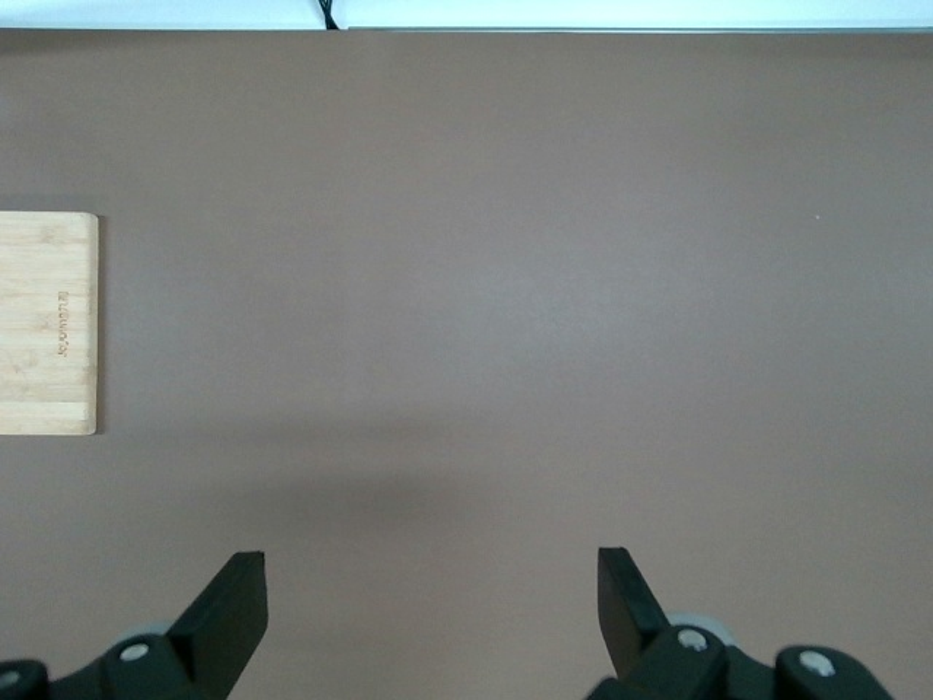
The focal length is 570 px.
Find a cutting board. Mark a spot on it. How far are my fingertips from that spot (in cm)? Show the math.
Where the fingertips would meet: pixel (433, 557), depth ≈ 16.4 cm
Cutting board: pixel (47, 247), depth ≈ 59.3 cm
Ahead = object depth - fingertip depth = 59.3 - 16.4 = 42.9 cm
Right of the fingertips ≈ -43.8 cm
Down from the fingertips ≈ -17.1 cm
Total distance = √(ahead² + right² + down²) = √(42.9² + (-43.8)² + (-17.1)²) = 63.6 cm
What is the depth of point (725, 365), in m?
0.61
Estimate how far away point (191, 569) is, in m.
0.62
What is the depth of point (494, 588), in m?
0.62
